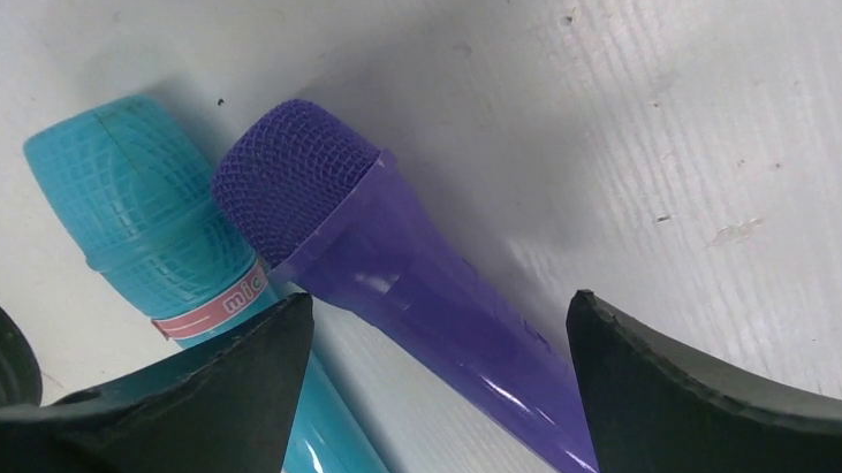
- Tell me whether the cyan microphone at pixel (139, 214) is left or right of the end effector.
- Left, that's it.
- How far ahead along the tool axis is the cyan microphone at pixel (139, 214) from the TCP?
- Roughly 1 cm ahead of the tips.
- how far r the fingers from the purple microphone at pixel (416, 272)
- Estimated at 1 cm.
